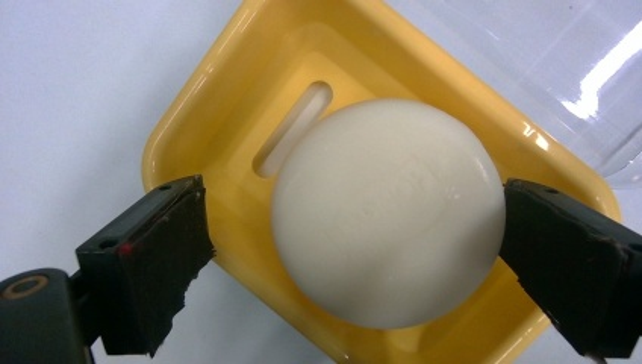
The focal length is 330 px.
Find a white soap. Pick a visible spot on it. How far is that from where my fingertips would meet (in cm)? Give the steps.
Where the fingertips would meet: pixel (349, 204), depth ≈ 11.4 cm
White soap: pixel (388, 208), depth ≈ 8.4 cm
Forward = object depth - fingertip depth = 8.4 - 11.4 = -3.0 cm
Right of the fingertips ≈ 0.7 cm
Down from the fingertips ≈ -0.1 cm
Distance = √(forward² + right² + down²) = √((-3.0)² + 0.7² + (-0.1)²) = 3.1 cm
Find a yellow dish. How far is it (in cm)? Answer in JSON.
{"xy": [292, 43], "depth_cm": 11.4}
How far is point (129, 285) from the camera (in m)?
0.060
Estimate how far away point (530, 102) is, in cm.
12.3
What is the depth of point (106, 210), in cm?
14.6
